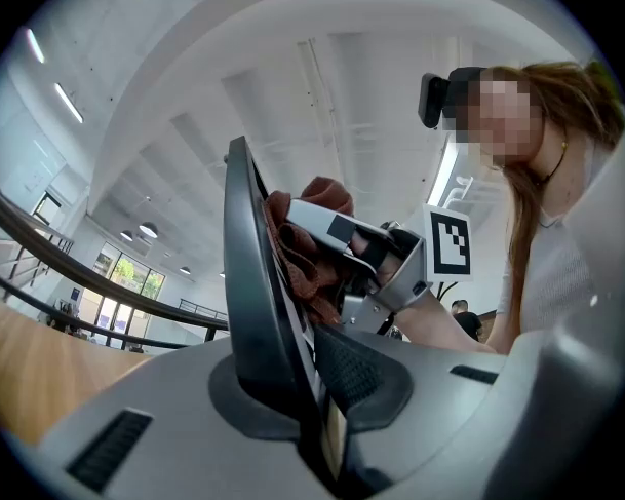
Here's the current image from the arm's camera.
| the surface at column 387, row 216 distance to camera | 3.46 m |
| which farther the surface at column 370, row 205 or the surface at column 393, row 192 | The surface at column 370, row 205 |
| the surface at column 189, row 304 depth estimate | 6.26 m |
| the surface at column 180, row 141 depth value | 2.29 m |
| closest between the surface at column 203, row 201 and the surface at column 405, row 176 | The surface at column 405, row 176 |
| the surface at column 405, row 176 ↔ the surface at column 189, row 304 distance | 9.63 m |
